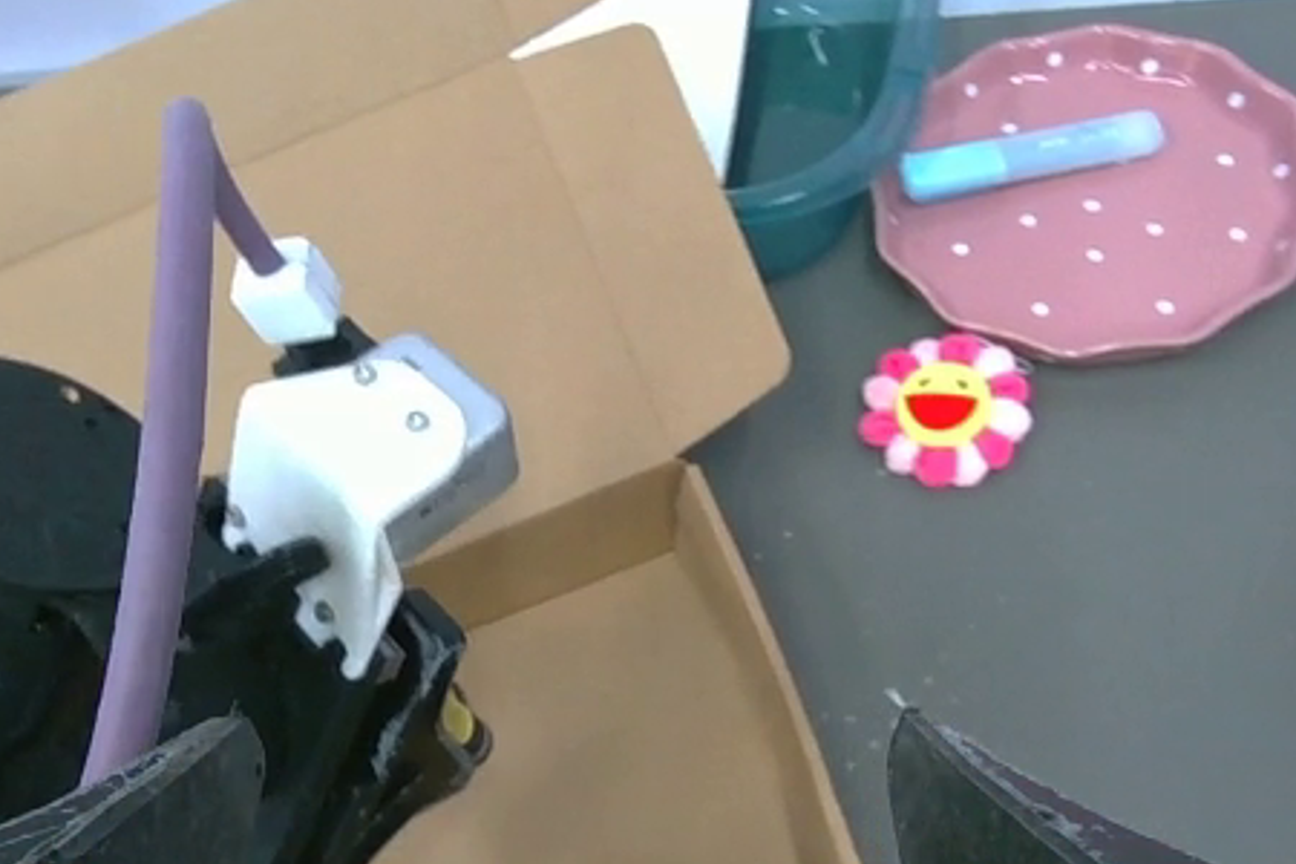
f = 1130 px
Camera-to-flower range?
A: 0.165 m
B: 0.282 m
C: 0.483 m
C
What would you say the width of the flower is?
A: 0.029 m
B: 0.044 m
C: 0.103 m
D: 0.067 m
D
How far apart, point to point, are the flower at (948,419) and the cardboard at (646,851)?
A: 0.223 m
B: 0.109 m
A
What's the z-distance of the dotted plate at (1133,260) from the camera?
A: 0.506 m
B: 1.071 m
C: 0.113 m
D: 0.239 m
A
